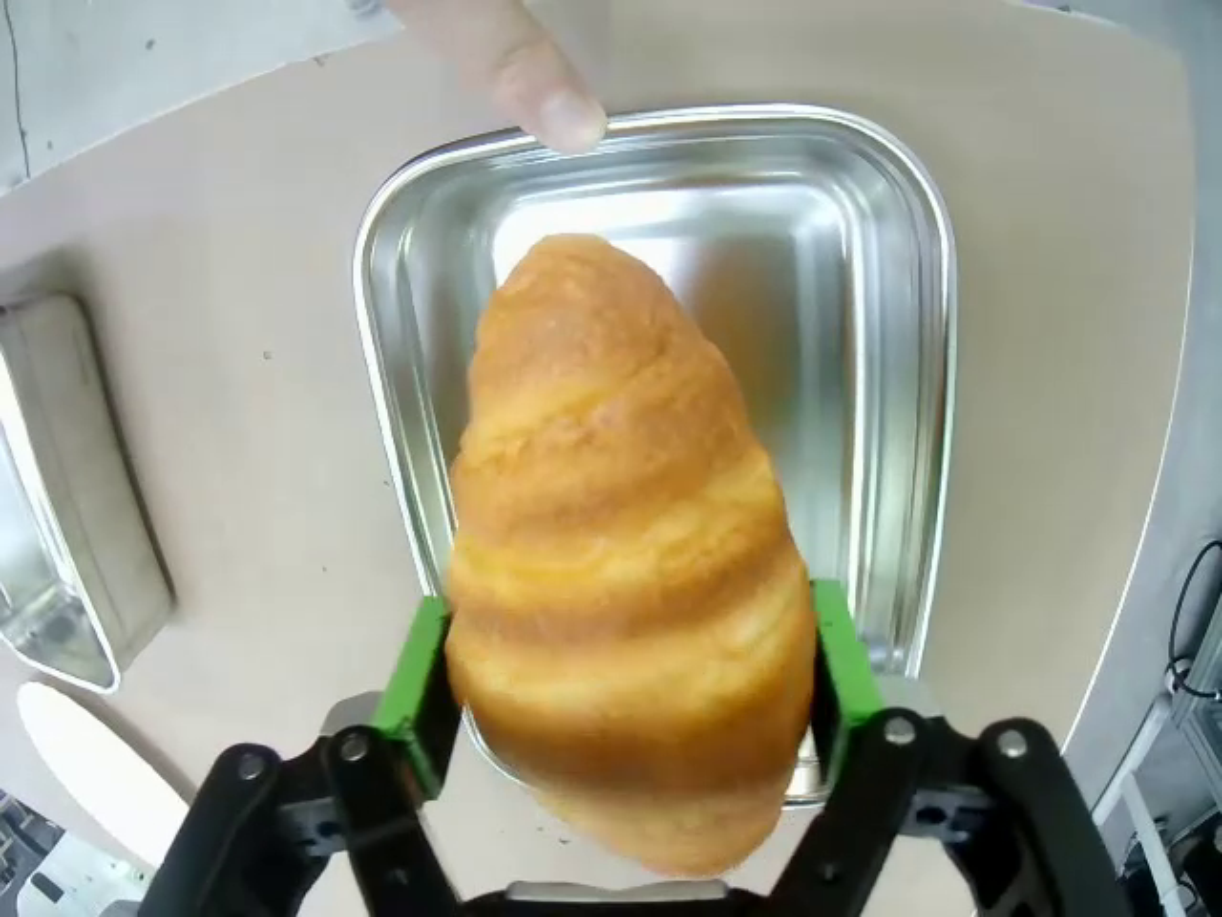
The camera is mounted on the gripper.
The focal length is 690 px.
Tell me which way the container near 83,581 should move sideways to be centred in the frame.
right

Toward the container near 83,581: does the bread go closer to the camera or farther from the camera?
farther

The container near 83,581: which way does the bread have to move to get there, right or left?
left

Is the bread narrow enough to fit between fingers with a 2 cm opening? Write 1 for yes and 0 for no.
0

